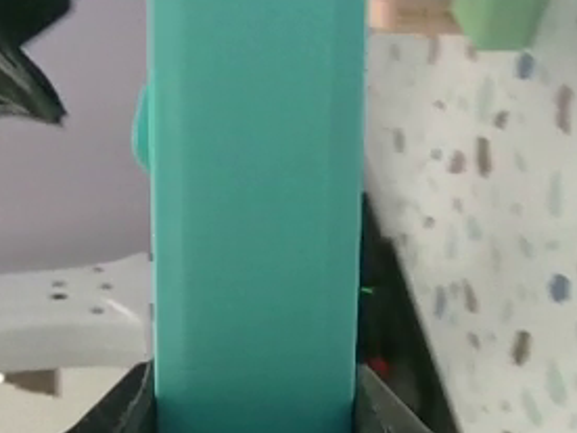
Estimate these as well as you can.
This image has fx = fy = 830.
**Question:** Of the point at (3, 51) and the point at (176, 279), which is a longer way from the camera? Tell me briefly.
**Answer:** Looks like the point at (3, 51).

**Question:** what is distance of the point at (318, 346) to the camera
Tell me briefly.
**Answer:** 4.5 in.

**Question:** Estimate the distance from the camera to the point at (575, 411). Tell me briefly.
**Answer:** The depth is 12.8 in.

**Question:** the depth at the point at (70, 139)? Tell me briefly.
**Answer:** About 30.5 in.

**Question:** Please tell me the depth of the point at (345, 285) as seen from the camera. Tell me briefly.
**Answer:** Its depth is about 4.5 in.

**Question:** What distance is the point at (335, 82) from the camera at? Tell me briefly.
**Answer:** It's 4.4 in away.

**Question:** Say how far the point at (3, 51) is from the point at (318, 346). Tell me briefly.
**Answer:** Close to 5.0 in.

